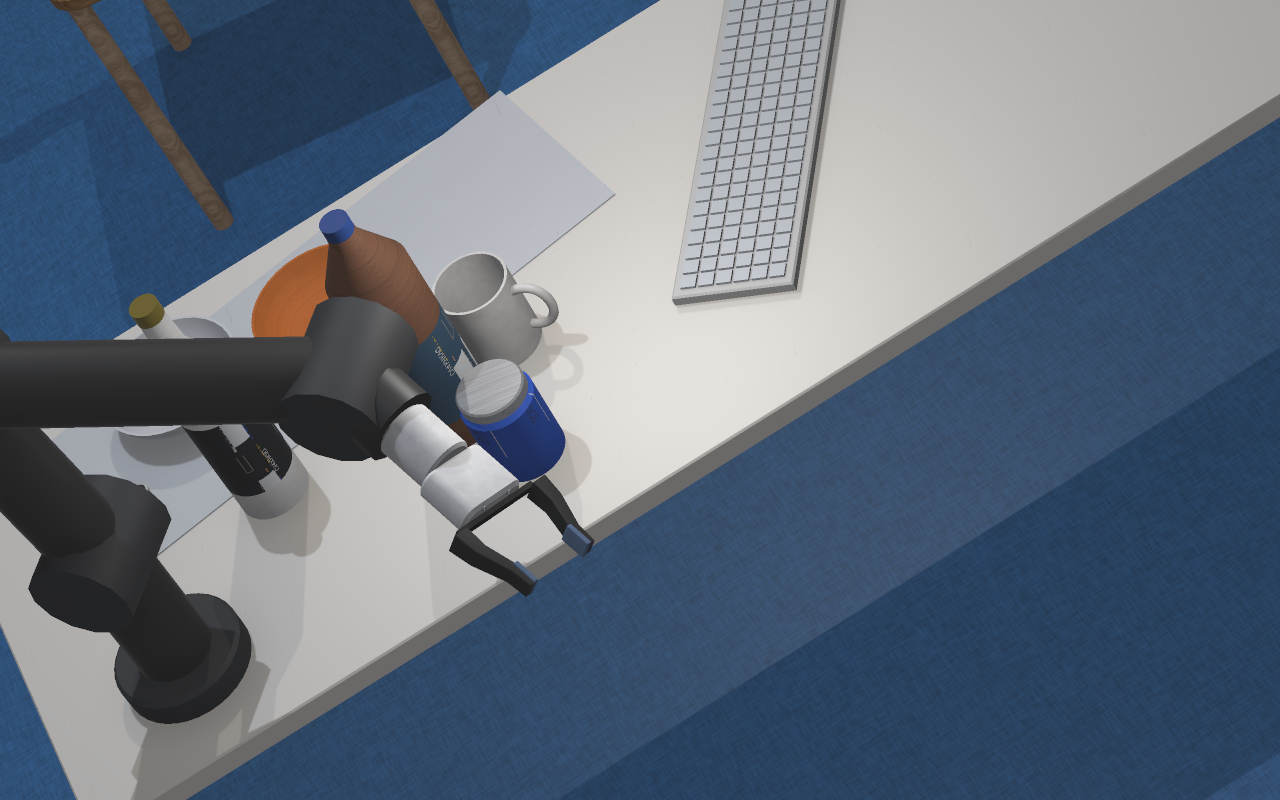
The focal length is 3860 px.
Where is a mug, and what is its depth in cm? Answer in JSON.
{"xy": [492, 308], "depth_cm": 384.8}
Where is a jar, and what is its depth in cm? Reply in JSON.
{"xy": [510, 418], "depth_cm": 373.6}
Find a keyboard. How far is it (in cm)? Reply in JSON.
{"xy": [757, 150], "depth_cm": 395.1}
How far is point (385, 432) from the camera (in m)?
3.512
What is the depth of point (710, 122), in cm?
400.1
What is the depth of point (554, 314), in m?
3.880
